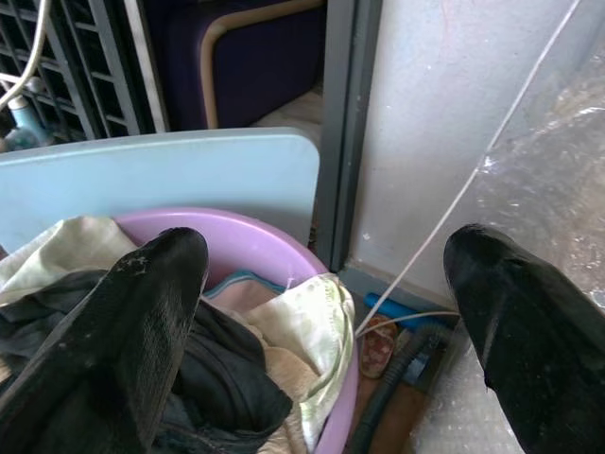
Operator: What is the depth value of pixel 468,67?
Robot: 26.3 inches, roughly.
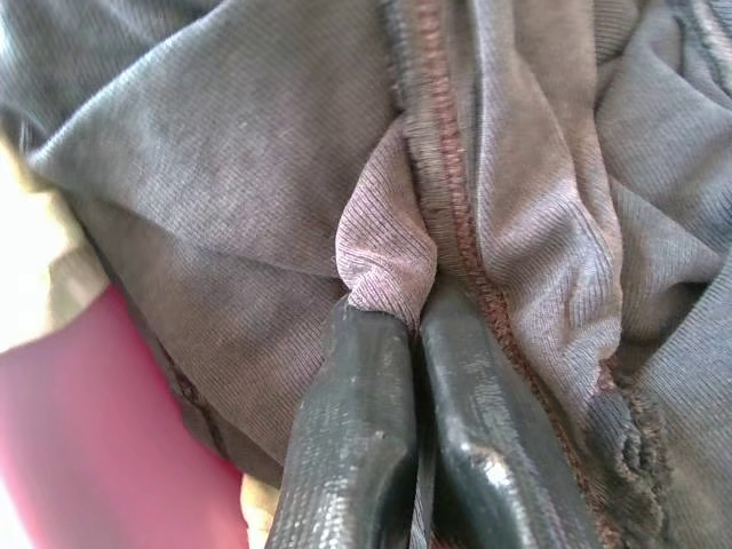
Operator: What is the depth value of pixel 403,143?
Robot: 3.4 inches, roughly.
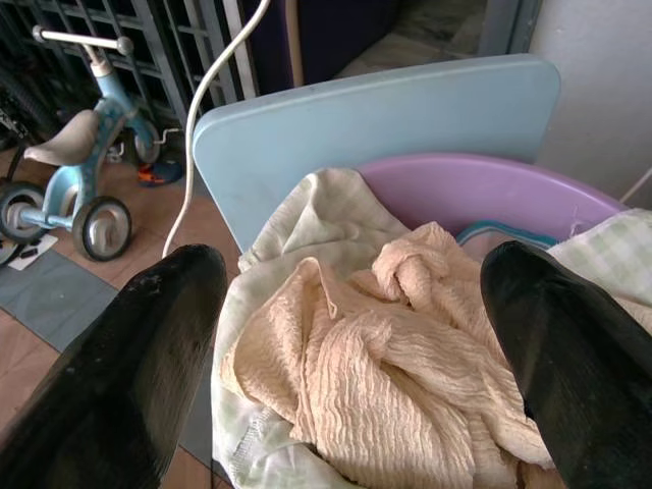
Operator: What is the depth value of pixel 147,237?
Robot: 43.0 inches, roughly.
